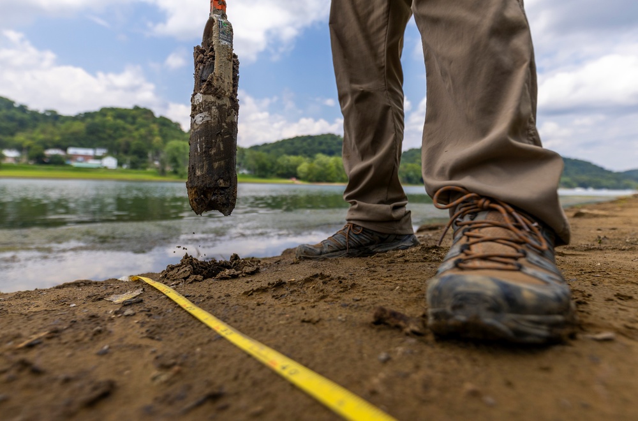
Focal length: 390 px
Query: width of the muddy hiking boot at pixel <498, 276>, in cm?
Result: Somewhere near 13.2 cm.
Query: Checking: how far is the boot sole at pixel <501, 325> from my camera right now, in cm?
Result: Close to 32.4 cm.
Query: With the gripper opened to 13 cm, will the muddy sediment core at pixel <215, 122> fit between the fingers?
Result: yes
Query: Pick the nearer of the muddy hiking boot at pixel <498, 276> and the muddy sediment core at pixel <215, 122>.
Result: That's the muddy hiking boot.
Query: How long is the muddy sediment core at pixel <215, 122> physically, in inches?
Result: Best guess, 12.5 in.
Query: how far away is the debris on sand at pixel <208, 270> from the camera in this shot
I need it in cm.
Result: About 72.4 cm from the camera.
